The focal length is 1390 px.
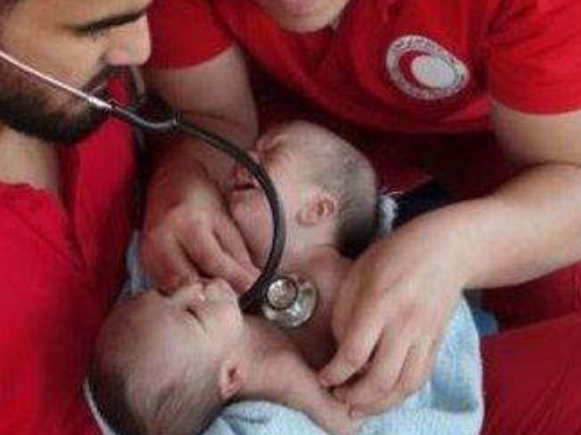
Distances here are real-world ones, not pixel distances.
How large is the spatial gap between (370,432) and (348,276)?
0.49 ft

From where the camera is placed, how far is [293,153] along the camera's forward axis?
1.47 metres

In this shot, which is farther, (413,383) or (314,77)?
(314,77)

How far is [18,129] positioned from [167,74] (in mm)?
418

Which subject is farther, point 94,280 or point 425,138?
point 425,138

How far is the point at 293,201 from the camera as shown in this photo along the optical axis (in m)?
1.45

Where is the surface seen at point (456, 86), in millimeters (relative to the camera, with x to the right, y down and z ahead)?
(184, -147, 1563)

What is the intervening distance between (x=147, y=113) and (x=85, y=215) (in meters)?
0.23

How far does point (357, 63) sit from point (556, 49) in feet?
0.77

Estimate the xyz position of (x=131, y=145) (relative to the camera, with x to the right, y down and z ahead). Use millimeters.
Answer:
(-169, -76, 1465)

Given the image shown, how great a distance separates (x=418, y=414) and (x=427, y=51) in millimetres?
410

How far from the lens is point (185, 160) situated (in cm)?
145

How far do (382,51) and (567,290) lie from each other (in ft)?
1.14

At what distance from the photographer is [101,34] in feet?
3.64

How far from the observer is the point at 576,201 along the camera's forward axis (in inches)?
57.5

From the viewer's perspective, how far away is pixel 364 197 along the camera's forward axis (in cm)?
150

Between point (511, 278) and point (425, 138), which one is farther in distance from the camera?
point (425, 138)

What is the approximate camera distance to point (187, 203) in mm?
1373

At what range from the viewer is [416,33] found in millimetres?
1497

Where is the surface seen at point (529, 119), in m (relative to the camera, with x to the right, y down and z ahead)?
(0.25, -0.10, 1.46)

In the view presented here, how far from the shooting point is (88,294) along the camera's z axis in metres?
1.28
